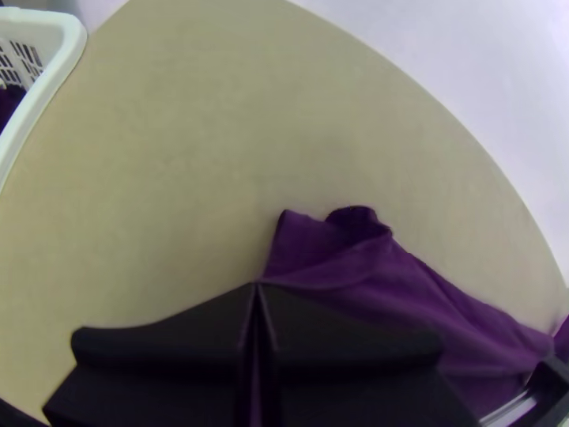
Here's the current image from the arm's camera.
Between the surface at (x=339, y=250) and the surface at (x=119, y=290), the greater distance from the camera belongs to the surface at (x=339, y=250).
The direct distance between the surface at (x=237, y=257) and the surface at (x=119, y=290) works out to 8 cm.
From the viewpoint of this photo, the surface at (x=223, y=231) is 17 cm away.
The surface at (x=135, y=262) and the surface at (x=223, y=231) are 6 cm apart.
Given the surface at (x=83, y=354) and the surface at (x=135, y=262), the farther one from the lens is the surface at (x=135, y=262).
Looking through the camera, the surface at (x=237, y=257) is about 17 cm away.
